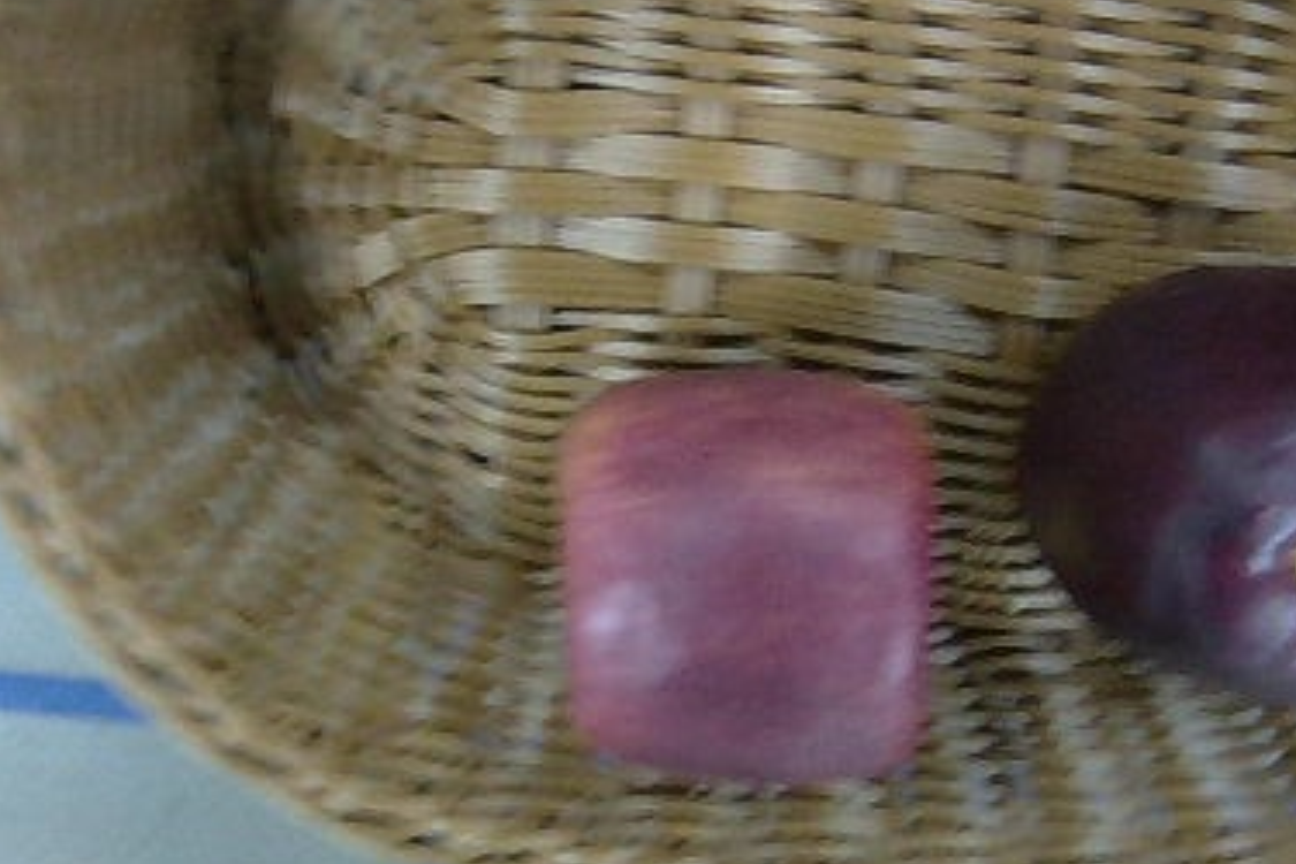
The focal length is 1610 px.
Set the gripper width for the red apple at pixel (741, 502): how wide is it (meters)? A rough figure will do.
0.06 m
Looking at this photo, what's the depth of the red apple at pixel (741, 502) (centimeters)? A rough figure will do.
26 cm
